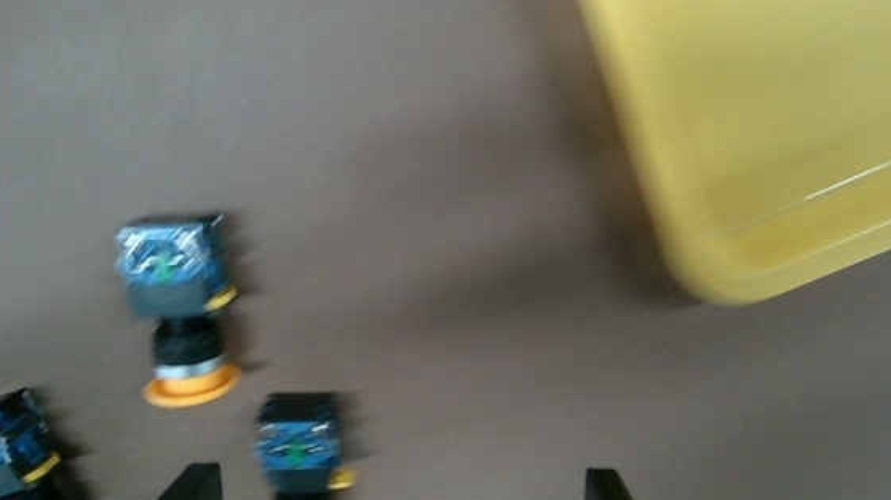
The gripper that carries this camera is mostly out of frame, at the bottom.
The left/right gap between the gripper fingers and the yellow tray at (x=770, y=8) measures 15 cm right.
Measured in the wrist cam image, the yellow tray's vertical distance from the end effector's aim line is 15 cm up.
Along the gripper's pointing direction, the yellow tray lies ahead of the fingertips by 11 cm.
